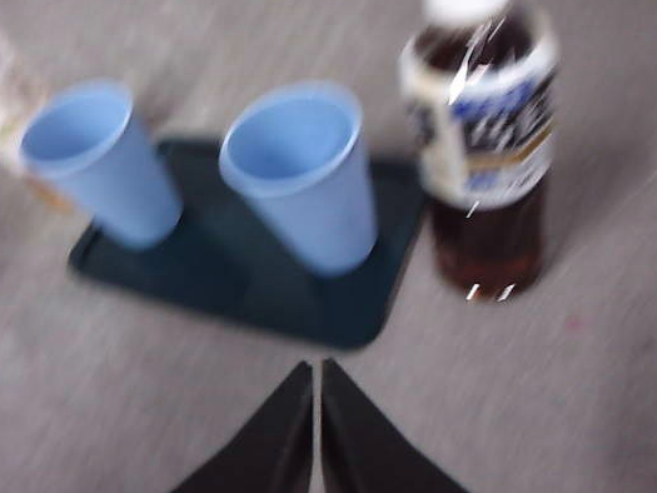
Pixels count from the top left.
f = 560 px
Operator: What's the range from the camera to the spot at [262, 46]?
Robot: 56.1cm
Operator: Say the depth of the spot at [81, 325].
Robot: 41.6cm
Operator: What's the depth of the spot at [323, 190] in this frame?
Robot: 30.2cm
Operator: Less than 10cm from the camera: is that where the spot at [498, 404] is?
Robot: no
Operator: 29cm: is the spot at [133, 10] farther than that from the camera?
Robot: yes
